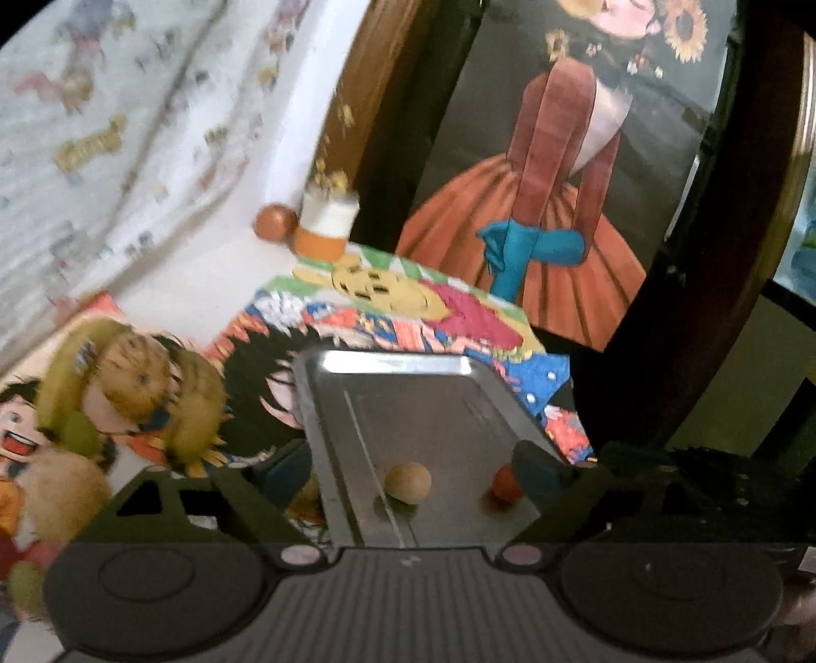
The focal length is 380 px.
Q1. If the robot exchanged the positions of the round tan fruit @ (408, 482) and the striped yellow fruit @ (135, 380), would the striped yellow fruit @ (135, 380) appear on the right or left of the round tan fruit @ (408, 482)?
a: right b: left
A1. a

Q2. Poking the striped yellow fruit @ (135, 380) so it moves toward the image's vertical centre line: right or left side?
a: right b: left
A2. b

